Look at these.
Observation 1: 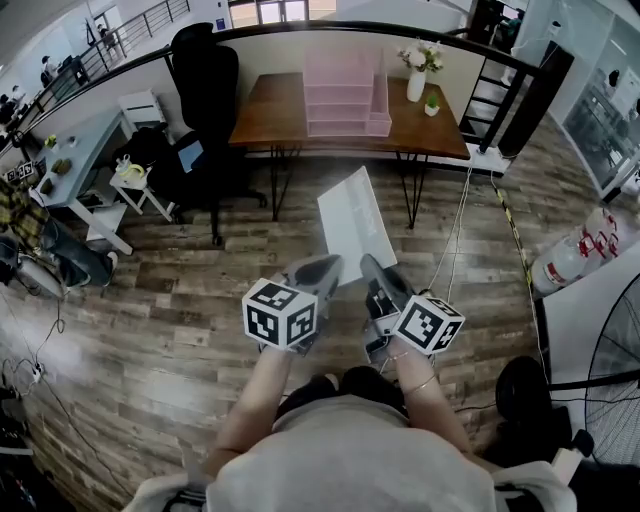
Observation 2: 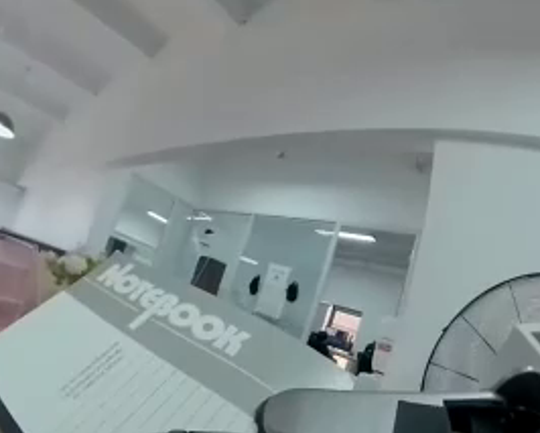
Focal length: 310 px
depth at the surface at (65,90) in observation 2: 396 centimetres
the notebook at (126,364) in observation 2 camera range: 13 centimetres
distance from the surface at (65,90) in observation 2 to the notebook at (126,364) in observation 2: 524 centimetres
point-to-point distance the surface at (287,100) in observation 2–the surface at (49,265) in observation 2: 190 centimetres
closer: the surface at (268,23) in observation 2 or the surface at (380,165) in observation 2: the surface at (268,23) in observation 2
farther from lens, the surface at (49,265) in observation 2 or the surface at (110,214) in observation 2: the surface at (110,214) in observation 2
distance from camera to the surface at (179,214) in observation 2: 459 centimetres
